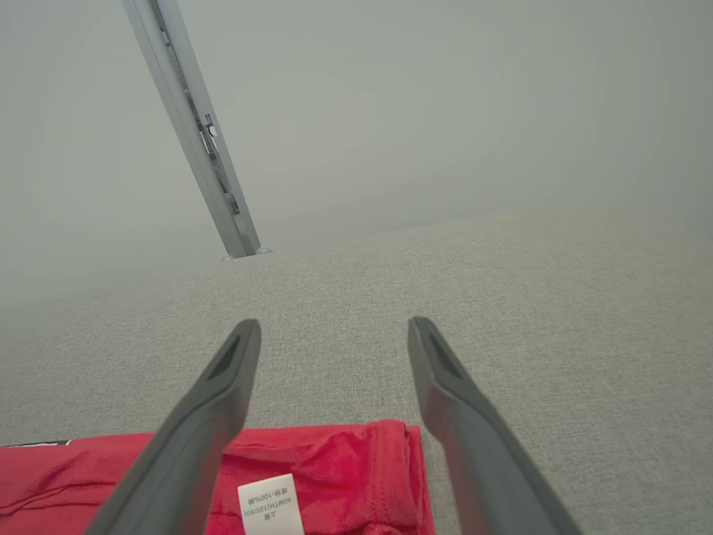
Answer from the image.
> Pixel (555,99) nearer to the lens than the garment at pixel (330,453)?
no
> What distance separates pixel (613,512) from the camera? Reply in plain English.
In camera coordinates, pixel (613,512) has a depth of 16.0 cm.
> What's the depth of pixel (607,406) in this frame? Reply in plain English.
Pixel (607,406) has a depth from the camera of 20.6 cm.
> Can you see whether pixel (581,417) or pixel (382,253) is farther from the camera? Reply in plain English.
As for pixel (581,417) and pixel (382,253), the farther away is pixel (382,253).
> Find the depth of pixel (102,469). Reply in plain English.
Pixel (102,469) appears at a camera distance of 18.0 cm.
